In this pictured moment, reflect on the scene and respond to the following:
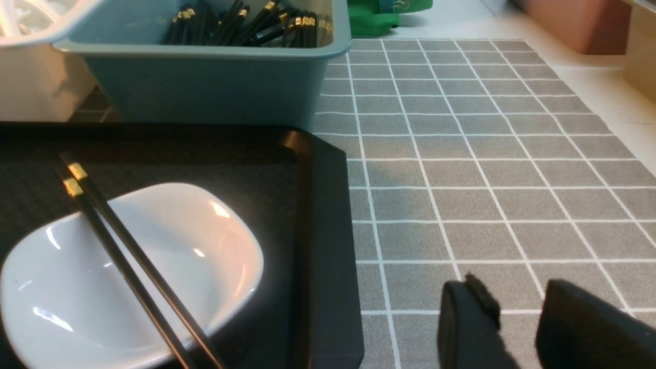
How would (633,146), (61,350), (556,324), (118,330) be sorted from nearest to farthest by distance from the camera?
(556,324), (61,350), (118,330), (633,146)

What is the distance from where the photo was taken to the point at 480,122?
0.462 metres

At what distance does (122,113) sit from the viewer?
0.407 m

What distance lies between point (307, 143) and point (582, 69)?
1.268 ft

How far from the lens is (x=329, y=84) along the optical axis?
1.689 feet

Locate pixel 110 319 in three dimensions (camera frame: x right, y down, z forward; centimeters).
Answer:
(-12.7, 7.0, 26.1)

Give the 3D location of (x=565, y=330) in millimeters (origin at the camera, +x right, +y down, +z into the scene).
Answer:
(48, 29, 98)

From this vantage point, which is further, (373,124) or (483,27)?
(483,27)

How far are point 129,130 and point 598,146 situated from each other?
16.83 inches

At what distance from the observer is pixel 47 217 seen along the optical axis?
0.332 meters

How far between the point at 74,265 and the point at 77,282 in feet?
0.038

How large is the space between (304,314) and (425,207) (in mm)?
145

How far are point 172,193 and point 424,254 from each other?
0.573ft

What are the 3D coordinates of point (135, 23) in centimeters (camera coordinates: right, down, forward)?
(-20.4, -17.1, 47.1)

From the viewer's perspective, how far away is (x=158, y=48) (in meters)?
0.347

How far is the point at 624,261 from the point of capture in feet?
1.059

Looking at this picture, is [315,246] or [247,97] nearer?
[315,246]

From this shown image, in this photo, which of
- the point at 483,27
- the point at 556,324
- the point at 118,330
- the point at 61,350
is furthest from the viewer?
the point at 483,27

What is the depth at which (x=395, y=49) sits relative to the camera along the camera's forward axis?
59.6 centimetres

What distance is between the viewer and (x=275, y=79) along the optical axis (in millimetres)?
370

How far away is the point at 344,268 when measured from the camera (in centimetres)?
27.1

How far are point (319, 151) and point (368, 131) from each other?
9.3cm

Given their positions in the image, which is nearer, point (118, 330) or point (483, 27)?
point (118, 330)
